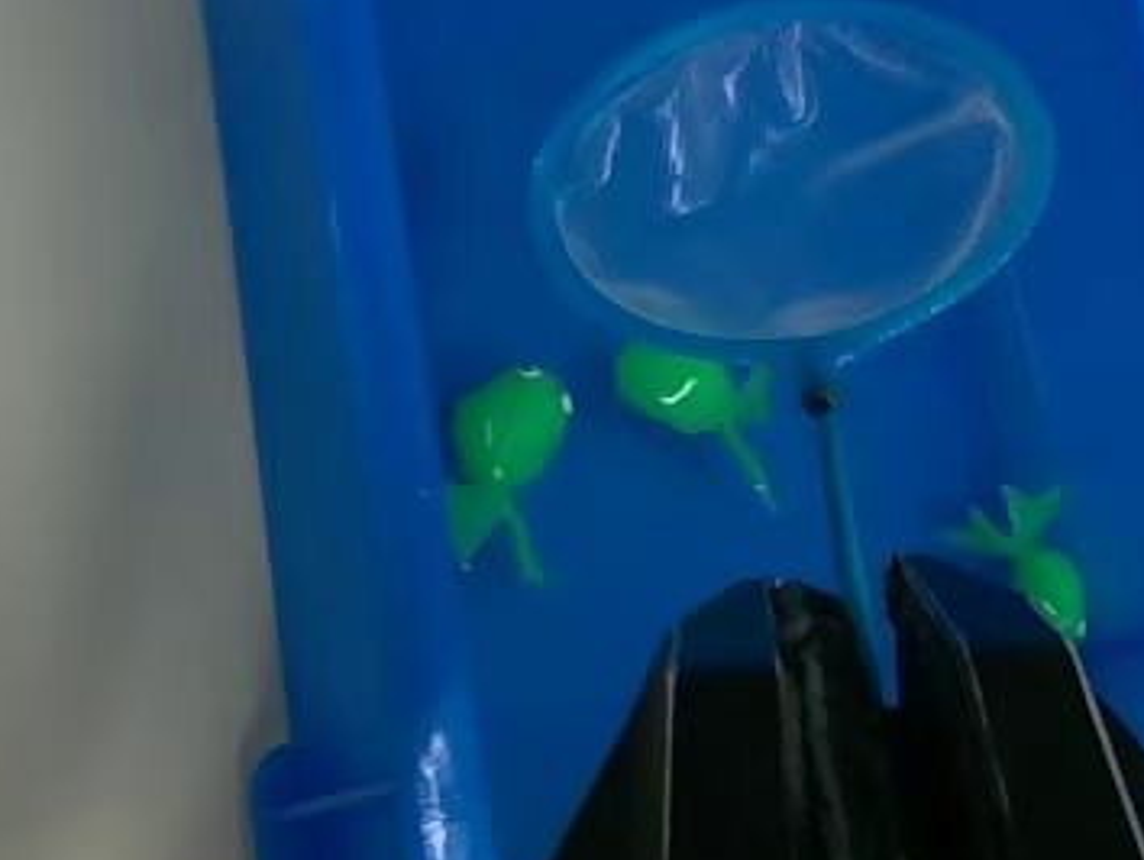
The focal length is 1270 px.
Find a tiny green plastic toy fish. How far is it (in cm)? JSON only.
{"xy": [499, 441], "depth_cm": 22.4}
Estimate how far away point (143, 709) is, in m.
0.19
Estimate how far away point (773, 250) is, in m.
0.19
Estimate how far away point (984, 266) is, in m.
0.19
